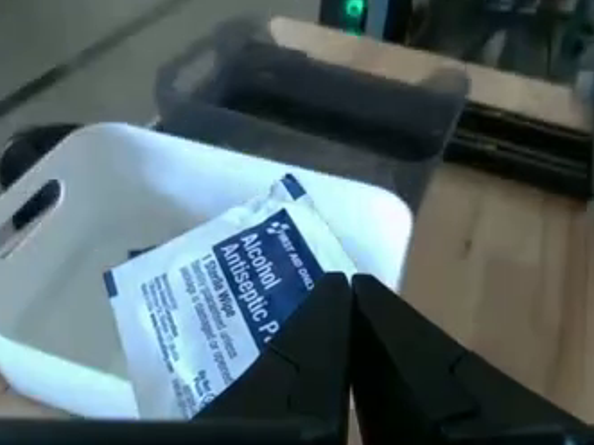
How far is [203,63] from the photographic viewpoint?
40.1 centimetres

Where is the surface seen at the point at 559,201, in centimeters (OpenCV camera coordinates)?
(19.2, -1.5, 42.3)

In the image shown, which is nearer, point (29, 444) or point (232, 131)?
point (29, 444)

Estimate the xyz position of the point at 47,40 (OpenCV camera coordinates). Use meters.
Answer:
(-1.010, -0.738, 2.335)

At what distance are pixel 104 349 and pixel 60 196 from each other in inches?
3.34

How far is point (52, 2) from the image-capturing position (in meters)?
2.603

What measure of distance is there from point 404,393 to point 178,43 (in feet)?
8.079

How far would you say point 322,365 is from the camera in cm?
7.1

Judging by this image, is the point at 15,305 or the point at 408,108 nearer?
the point at 15,305

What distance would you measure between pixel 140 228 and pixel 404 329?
11.48 inches

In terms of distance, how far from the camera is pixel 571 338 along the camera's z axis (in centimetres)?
33.3

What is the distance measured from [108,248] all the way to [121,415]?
0.365 ft

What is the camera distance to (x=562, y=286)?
0.362 metres

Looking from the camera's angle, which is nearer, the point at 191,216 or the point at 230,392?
the point at 230,392

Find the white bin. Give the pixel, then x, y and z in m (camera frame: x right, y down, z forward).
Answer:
(67,237), at (-0.124, 0.008, 0.314)

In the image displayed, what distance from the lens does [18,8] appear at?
2.557 meters

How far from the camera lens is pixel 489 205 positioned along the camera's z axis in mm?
416

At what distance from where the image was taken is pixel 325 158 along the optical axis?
321 mm
